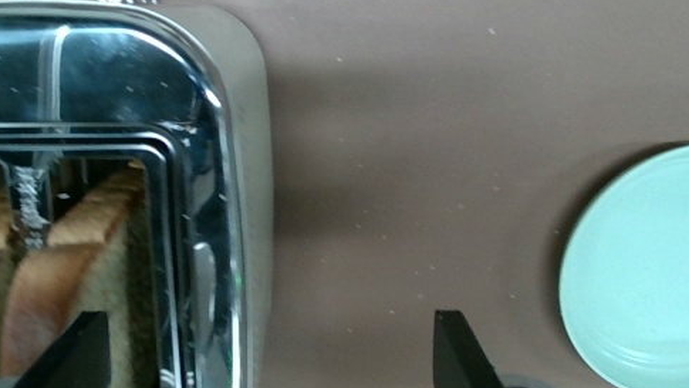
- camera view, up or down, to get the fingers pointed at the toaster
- Up.
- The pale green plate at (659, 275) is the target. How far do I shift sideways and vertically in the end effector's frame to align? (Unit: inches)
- 10.6 in right, then 3.1 in down.
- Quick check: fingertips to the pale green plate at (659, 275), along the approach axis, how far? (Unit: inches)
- Around 9.2 in.
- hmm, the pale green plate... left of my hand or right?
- Right.
